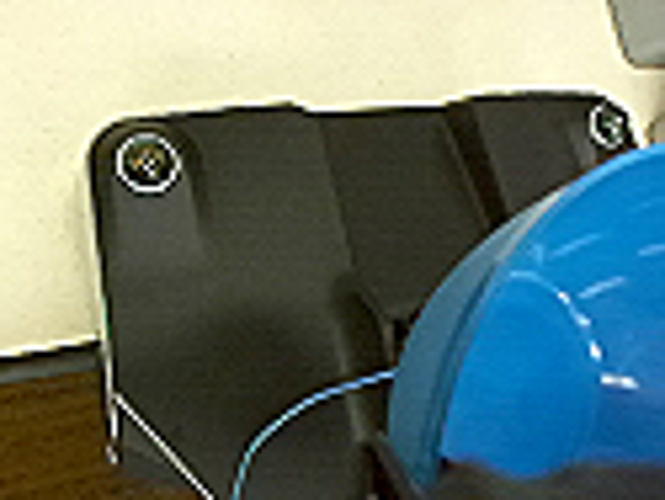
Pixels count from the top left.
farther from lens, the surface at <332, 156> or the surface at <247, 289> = surface at <332, 156>
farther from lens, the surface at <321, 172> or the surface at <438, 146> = surface at <438, 146>
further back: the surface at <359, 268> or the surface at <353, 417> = surface at <359, 268>
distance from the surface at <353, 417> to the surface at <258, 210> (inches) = 8.0
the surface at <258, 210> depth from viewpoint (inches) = 17.7
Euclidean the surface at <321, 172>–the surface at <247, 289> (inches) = 5.5
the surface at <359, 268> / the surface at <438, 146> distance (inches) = 7.7
